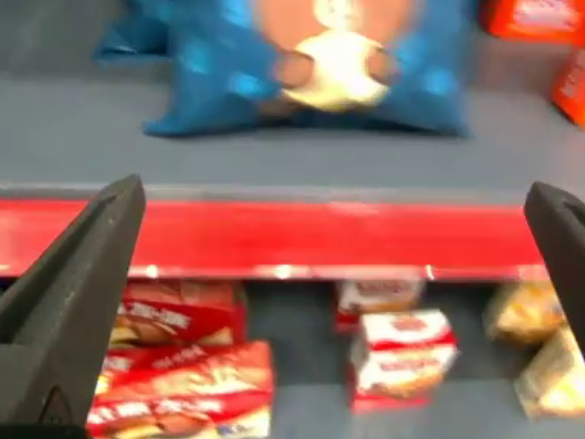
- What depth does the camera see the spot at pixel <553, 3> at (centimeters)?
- Roughly 43.4 centimeters.
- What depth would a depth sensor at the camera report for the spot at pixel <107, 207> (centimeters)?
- Roughly 10.9 centimeters.
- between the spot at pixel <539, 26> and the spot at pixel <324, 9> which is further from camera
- The spot at pixel <539, 26>.
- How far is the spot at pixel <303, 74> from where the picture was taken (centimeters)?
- Roughly 27.2 centimeters.
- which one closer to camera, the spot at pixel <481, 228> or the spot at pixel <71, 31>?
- The spot at pixel <481, 228>.
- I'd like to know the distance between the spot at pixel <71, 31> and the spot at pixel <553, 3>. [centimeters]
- Roughly 41.2 centimeters.
